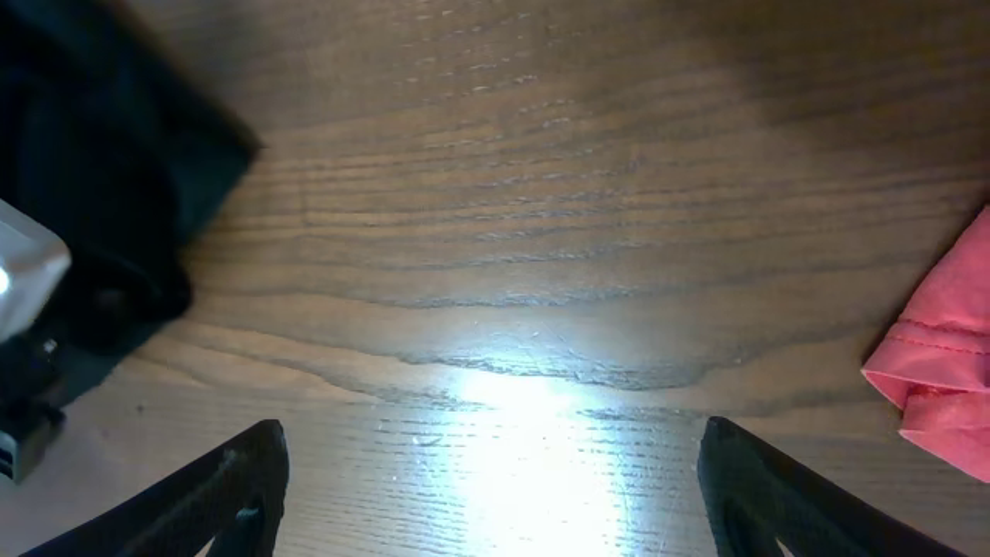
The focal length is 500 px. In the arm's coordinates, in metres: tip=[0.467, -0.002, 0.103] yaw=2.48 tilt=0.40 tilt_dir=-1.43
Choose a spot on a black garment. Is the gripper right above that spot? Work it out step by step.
Black garment: at (126, 157)
Spot straight below the gripper: (572, 323)
Offset right in the image ~ -0.213 m
Offset up in the image ~ 0.069 m
Image right, in the arm's axes = (cos(yaw), sin(yaw)) = (cos(2.48), sin(2.48)) = (-0.789, 0.614)
Image up, in the arm's axes = (-sin(yaw), cos(yaw)) = (-0.614, -0.789)
Move = offset right * image right + offset up * image up = -0.213 * (-0.789, 0.614) + 0.069 * (-0.614, -0.789) = (0.126, -0.185) m
Goal = tip + move = (0.467, -0.002) + (0.126, -0.185) = (0.593, -0.187) m
Distance to move = sqrt(0.126**2 + (-0.185)**2) = 0.224 m
Lined up (within 0.02 m)? 0.224 >= 0.02, so no
